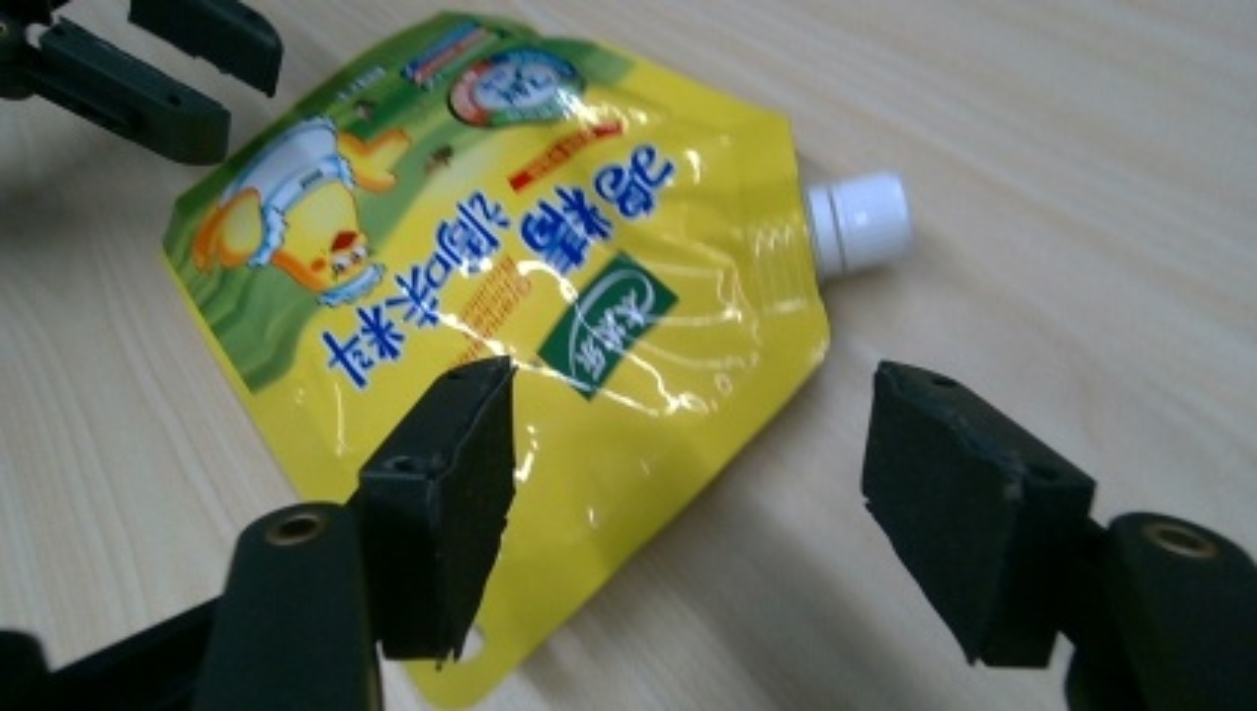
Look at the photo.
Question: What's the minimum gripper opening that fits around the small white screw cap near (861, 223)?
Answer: 2.3 cm.

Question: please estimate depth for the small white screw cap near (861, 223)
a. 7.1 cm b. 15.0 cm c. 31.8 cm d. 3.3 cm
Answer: b

